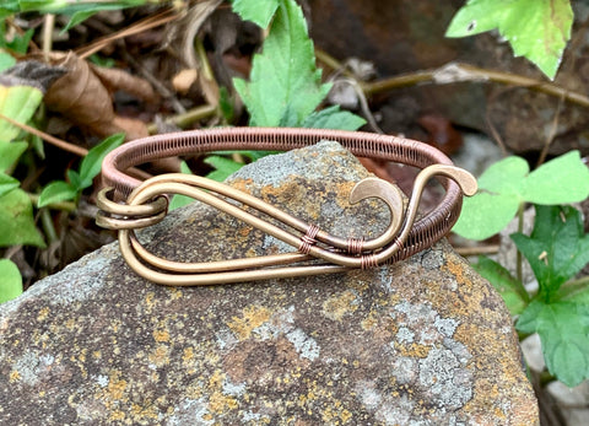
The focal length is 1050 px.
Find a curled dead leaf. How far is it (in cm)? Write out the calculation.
Position in the image: (92, 97)
Edges: (49, 60), (147, 131)
Size in pixels = sqrt((147 - 49)^2 + (131 - 60)^2) = 121 px
True size: about 2.9 cm
Distance from the camera = focal length * true size / size in pixels = 1050 * 2.9 / 121 = 25.2 cm
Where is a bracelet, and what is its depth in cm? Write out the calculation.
Position in the image: (295, 231)
Edges: (100, 205), (475, 190)
Size in pixels = sqrt((475 - 100)^2 + (205 - 190)^2) = 375 px
True size: about 6.5 cm
Distance from the camera = focal length * true size / size in pixels = 1050 * 6.5 / 375 = 18.2 cm
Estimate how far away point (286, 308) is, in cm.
17.9
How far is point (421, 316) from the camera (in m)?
0.179
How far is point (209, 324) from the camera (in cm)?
17.8
